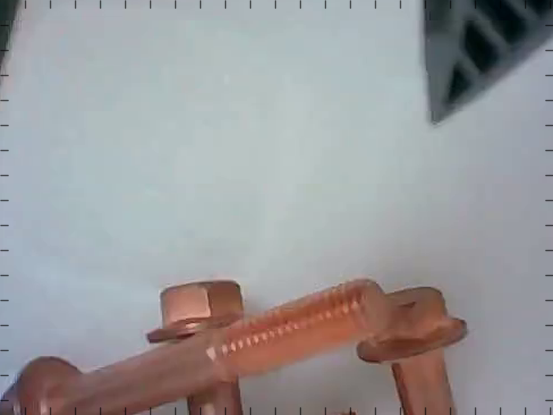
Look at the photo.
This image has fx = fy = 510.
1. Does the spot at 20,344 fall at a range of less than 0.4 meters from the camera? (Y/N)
Y.
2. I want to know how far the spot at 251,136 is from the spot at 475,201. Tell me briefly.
roughly 0.095 meters
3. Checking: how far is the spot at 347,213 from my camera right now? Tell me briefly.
0.212 meters from the camera.
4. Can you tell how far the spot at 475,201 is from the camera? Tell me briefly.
0.213 meters or so.
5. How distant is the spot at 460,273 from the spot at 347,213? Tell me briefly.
About 0.051 meters, straight-line.
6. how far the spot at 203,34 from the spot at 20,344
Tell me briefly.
Around 0.150 meters, point to point.
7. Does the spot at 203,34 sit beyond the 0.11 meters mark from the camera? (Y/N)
Y.
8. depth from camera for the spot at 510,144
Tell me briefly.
Somewhere near 0.215 meters.
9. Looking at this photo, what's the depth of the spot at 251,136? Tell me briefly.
The spot at 251,136 sits about 0.214 meters away.
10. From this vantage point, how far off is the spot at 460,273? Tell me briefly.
Roughly 0.210 meters.
